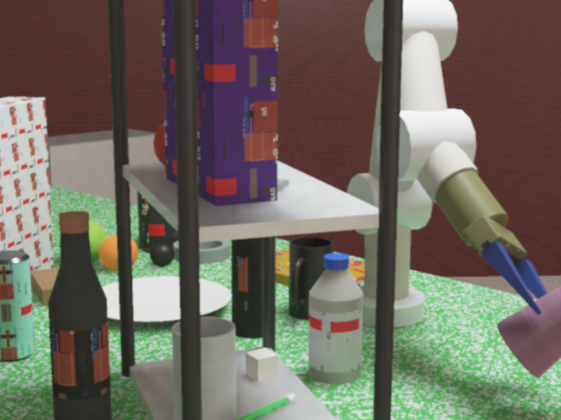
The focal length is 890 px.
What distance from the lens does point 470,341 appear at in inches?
47.24

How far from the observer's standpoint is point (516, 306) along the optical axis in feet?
4.412

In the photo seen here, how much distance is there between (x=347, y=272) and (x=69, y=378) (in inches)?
13.45

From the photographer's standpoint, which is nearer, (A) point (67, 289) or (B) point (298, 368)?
(A) point (67, 289)

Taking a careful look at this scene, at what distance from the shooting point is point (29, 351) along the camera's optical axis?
3.760ft

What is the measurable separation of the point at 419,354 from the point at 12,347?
51.8 centimetres

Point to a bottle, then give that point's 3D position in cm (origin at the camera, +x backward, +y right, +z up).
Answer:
[335,324], at (-104.7, 6.5, -13.6)

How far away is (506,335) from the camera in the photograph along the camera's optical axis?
944mm

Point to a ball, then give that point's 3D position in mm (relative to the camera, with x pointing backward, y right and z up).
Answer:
(161, 254), at (-1538, -204, -77)

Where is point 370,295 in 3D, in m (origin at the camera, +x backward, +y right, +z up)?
(-1.272, 0.130, -0.123)

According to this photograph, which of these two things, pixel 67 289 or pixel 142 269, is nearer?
pixel 67 289

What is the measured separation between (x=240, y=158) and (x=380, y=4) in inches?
17.08

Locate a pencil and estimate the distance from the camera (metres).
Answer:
[259, 412], 0.946 metres

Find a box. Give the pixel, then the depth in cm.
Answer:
(229, 82), 79.5 cm

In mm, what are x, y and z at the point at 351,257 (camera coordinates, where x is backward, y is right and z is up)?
(-1621, 130, -87)

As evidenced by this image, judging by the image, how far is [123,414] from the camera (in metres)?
0.987

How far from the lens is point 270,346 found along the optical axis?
114.4 centimetres

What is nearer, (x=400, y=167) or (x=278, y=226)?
(x=278, y=226)

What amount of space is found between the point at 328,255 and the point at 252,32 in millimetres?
356

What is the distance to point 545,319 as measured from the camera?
3.042 feet

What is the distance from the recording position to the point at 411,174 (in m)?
1.061
